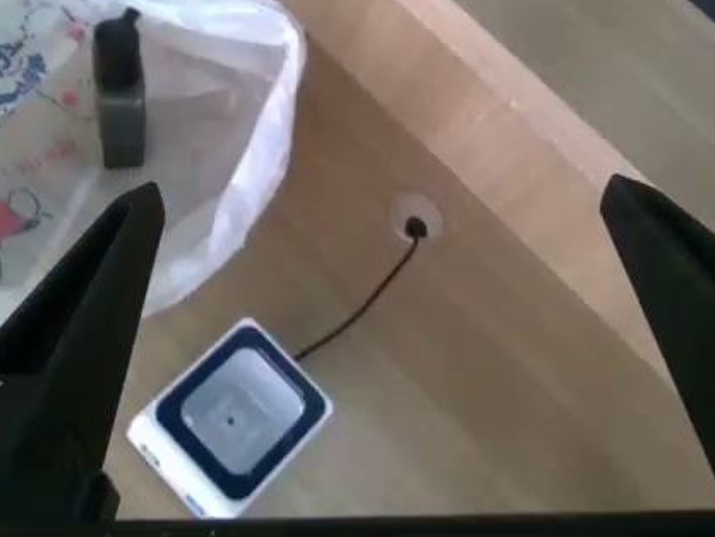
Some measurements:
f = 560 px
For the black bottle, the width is 36 mm.
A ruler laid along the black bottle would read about 122 mm.
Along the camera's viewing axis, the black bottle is 421 mm out.
